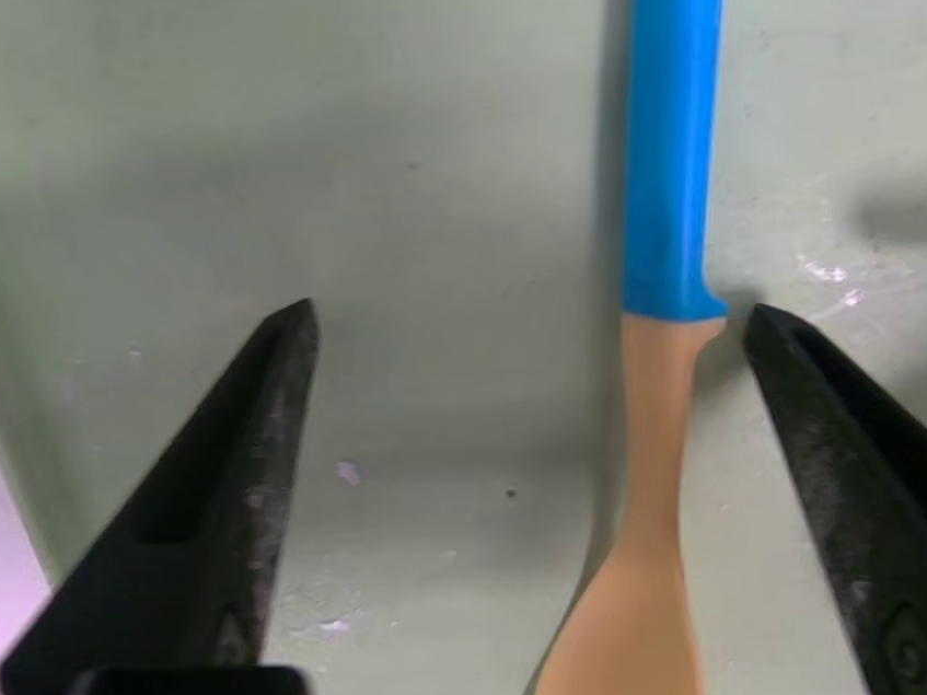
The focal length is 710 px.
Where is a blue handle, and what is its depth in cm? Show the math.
Location: (671, 149)
Endpoints: (626, 137), (711, 137)
Size in pixels = 711 - 626 = 85 px
Actual size ≈ 1.3 cm
Depth = focal length * actual size / size in pixels = 710 * 1.3 / 85 = 10.9 cm
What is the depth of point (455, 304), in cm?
12.7
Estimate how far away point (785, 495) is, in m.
0.14
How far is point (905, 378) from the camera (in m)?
0.13
